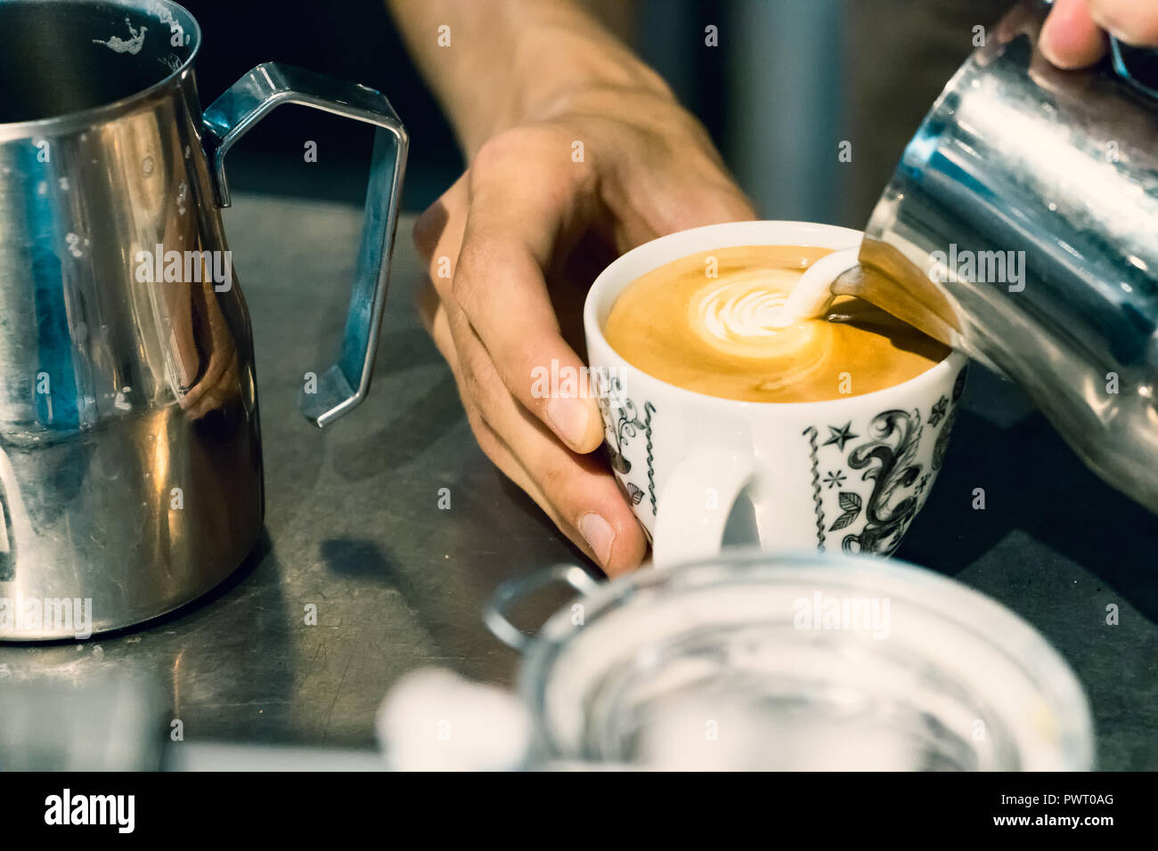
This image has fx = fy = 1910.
### So which is further, the surface at (820, 517) or the surface at (428, 522)?
the surface at (428, 522)

### How far does the white ceramic cup near (764, 440) sit from the surface at (820, 517) in centimetres?
approx. 2.9 cm

### From the camera, how far is the surface at (762, 522) in centimetres?
approx. 47.3 cm

### Give me the range from the camera to the white ceramic cup. (Unit: centimetres)
approx. 46.0 cm

### What is the depth value of the surface at (724, 728) in centimetres?
approx. 37.6 cm

